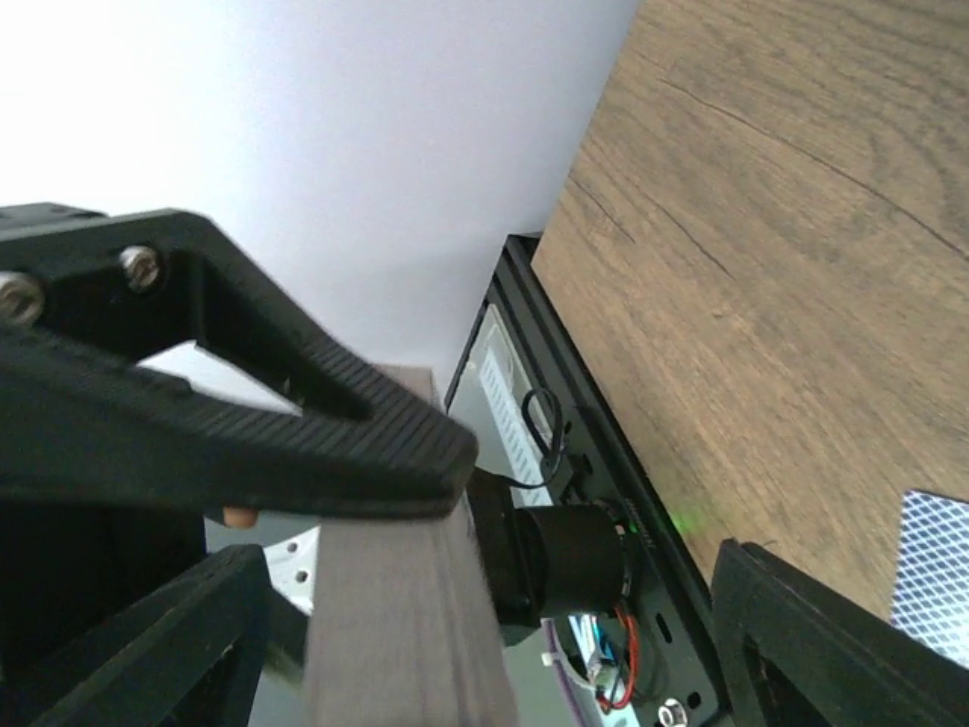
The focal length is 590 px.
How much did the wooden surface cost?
Can't tell from the photo.
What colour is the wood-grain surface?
It is brown.
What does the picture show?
A close-up of black gripper jaws and a blurry grey bar beside a wood-grain surface, with a black metal frame, some wires and part of a patterned card in view.
